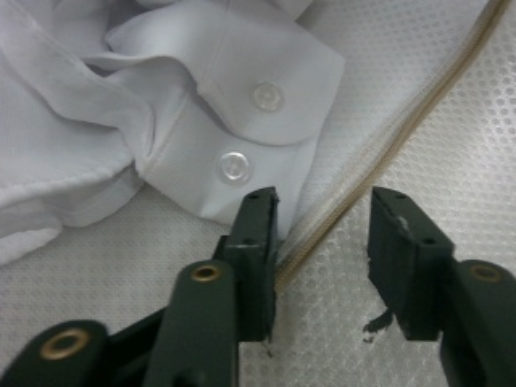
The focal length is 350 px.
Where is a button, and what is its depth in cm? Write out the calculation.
Pixel: (268, 99)
Edge pixels: (252, 97), (281, 97)
Size in pixels = 281 - 252 = 29 px
True size ~ 1.2 cm
Depth = focal length * true size / size in pixels = 350 * 1.2 / 29 = 14.5 cm
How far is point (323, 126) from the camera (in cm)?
15.0
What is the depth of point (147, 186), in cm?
14.2
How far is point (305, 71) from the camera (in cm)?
14.9
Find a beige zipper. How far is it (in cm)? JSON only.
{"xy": [441, 84], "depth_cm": 15.2}
